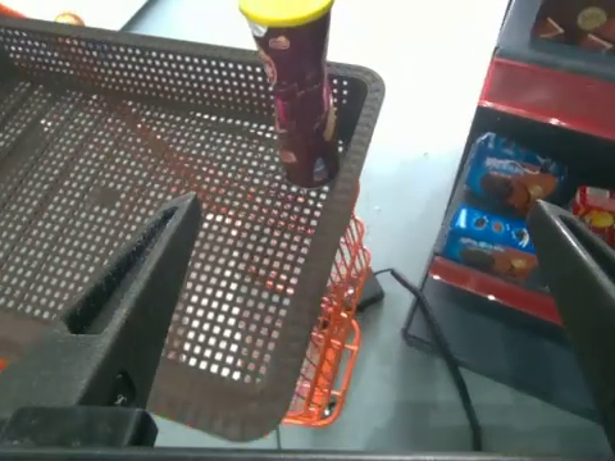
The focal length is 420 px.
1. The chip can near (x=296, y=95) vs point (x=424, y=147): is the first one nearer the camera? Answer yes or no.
Yes
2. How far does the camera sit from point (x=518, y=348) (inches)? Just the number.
41
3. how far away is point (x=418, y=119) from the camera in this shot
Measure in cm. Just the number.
154
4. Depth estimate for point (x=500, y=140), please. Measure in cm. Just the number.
71
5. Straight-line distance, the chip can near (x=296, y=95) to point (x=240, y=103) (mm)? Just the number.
209
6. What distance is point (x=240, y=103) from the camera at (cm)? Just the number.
52
